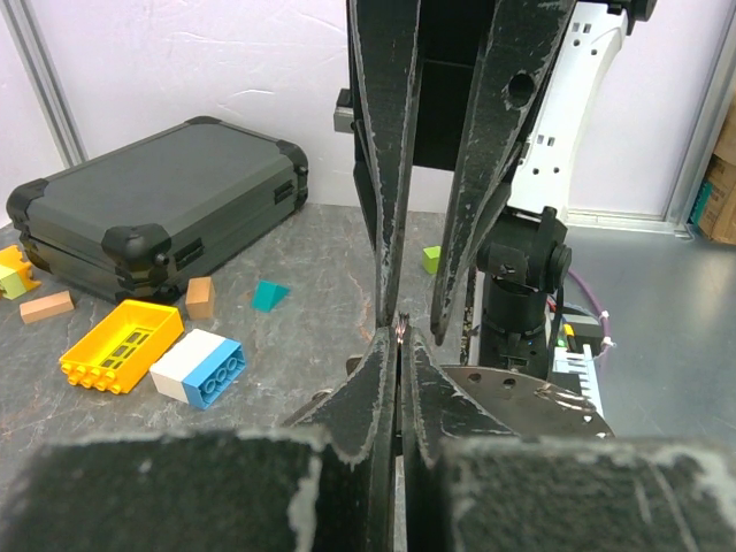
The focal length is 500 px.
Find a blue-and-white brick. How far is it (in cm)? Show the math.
Position in the image: (204, 362)
Endpoints: (176, 344), (222, 390)
Apparent size = √((222 − 176)² + (390 − 344)²) = 65 px
Physical size ≈ 6.6 cm
Depth = focal length × physical size / apparent size = 500 × 6.6 / 65 = 50.8 cm
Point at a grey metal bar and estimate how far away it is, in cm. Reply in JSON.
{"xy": [59, 115], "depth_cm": 83.2}
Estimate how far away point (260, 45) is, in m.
0.730
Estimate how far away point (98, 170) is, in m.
0.626
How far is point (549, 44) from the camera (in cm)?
13.6
